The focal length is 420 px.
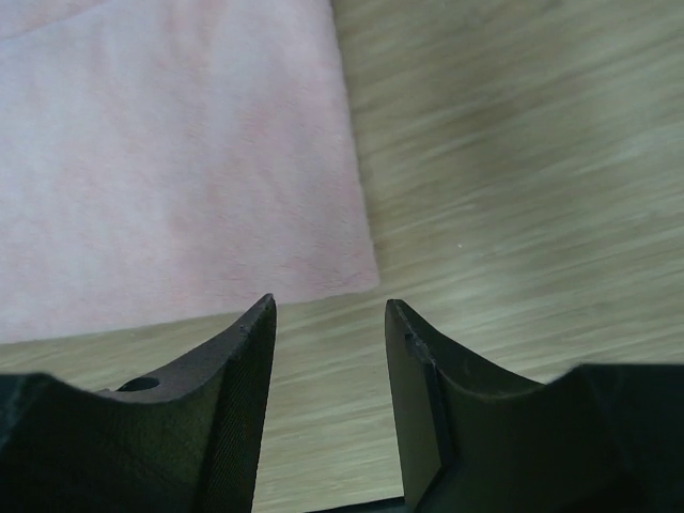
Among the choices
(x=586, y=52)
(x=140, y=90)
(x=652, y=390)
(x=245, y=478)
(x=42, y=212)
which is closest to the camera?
(x=652, y=390)

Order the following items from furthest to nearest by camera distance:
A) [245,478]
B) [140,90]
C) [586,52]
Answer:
1. [140,90]
2. [586,52]
3. [245,478]

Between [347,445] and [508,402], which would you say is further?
[347,445]

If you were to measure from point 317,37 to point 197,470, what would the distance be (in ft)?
0.706

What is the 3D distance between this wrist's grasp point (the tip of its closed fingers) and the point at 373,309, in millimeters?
100

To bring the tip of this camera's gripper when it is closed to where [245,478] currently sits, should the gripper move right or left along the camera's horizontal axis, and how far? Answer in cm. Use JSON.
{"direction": "left", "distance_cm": 2.1}

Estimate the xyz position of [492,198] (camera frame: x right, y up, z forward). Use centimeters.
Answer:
(7.9, 3.2, 22.1)

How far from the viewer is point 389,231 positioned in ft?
0.772

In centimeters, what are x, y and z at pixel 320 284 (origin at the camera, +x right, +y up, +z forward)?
(-1.4, -1.5, 25.0)

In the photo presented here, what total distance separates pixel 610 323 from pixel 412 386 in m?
0.174

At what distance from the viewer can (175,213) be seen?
25.8cm

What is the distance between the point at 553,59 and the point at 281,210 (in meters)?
0.160

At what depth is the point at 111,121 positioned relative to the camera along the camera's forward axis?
0.249 meters

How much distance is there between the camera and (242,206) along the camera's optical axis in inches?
9.80

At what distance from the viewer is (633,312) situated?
0.219m

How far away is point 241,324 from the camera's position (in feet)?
0.402

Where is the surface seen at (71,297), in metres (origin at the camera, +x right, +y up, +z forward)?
(-0.179, -0.026, 0.274)

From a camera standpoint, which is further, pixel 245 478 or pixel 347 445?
pixel 347 445

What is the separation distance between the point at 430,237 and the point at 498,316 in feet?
0.192

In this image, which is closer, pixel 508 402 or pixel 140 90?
pixel 508 402

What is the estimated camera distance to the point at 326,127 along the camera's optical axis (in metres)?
0.230

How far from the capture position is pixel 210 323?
0.270 meters

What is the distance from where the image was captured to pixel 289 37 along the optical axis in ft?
0.729

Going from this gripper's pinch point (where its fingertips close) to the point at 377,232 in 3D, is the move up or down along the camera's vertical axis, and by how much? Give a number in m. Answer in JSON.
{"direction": "up", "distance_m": 0.033}

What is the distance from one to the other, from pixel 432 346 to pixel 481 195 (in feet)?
0.468

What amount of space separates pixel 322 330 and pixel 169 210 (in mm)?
120

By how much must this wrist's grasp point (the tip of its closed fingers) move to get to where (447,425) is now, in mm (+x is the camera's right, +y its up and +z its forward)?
(22, -11, -75)
